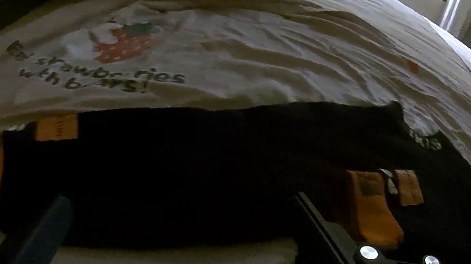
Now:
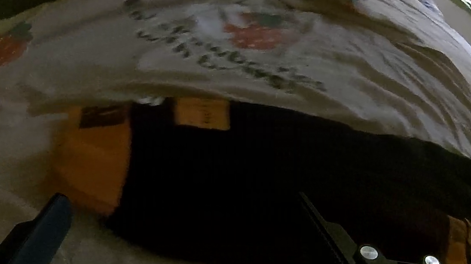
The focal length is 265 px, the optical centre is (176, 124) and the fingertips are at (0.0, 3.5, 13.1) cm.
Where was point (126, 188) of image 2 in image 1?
[0, 195]
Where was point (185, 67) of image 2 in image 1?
[52, 93]
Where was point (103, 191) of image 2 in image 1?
out of view
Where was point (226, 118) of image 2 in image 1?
[75, 128]
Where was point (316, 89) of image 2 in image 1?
[174, 82]
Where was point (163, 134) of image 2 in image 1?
[25, 151]
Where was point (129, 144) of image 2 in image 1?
[2, 163]
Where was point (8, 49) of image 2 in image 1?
out of view
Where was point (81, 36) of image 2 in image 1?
out of view
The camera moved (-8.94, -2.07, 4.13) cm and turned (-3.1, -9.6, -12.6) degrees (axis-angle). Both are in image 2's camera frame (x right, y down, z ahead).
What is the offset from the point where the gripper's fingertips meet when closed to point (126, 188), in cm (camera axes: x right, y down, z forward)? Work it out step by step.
Same point in image 1: (0, 195)
Lens distortion: too large to triangulate
Depth: about 15.7 cm
Right of the camera: about -3.1 cm
Down from the camera: about 3.9 cm
From the fingertips = (right, down, depth) - fingertips = (-3.1, 3.9, 15.7) - (0.0, 3.5, 13.1) = (-3.1, 0.4, 2.6) cm
If I closed now, would that point be between the fingertips? no
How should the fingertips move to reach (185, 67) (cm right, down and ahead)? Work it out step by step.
Same point in image 1: (52, 93)
Lens distortion: too large to triangulate
Depth: about 24.7 cm
Right of the camera = (x - centre x) * depth / focal length = (185 - 176) * 24.7 / 265 = 0.8 cm
Down from the camera = (y - centre y) * depth / focal length = (67 - 124) * 24.7 / 265 = -5.3 cm
From the fingertips = (right, down, depth) - fingertips = (0.8, -5.3, 24.7) - (0.0, 3.5, 13.1) = (0.8, -8.8, 11.6) cm
If I closed now, would that point be between the fingertips? no
